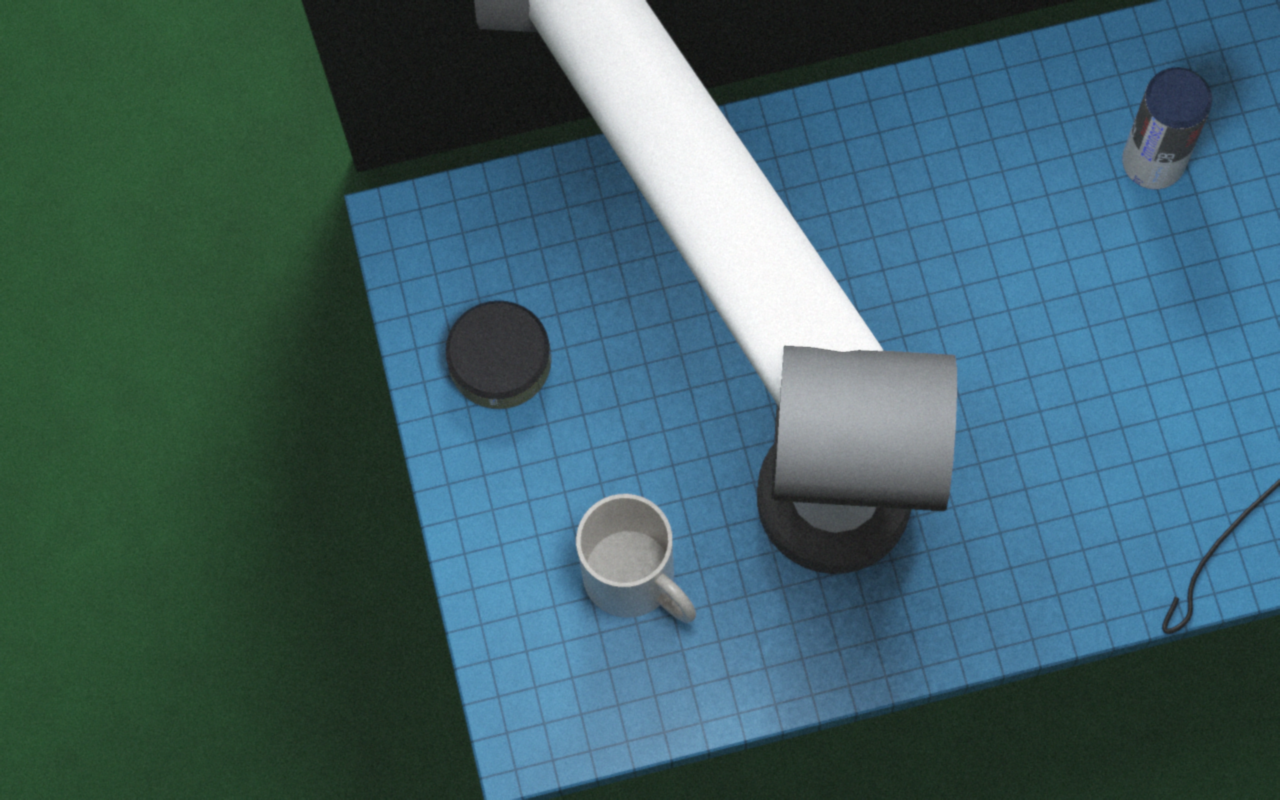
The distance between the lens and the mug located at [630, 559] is 2.16 m.
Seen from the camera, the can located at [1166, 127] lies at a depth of 2.13 m.
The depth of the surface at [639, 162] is 1.73 m.
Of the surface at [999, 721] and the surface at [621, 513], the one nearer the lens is the surface at [621, 513].
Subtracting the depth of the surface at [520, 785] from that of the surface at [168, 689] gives 0.79 m.
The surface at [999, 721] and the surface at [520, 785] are 0.89 m apart.
